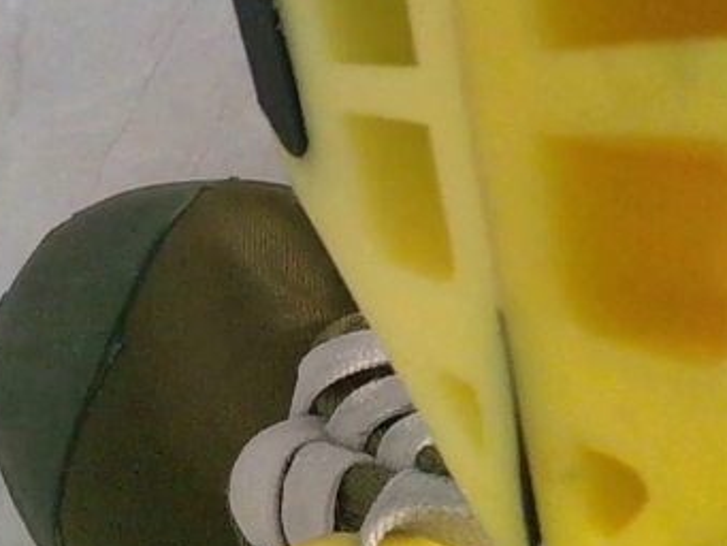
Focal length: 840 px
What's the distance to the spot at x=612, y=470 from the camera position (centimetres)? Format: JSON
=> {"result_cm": 4.4}
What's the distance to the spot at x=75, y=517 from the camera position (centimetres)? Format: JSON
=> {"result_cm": 16.1}
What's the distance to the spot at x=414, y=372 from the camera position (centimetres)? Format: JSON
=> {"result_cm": 5.9}
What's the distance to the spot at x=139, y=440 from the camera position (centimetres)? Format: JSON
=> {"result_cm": 16.1}
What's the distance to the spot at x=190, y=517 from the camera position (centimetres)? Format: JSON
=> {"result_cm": 15.2}
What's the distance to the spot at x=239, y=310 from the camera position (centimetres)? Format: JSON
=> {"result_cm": 16.3}
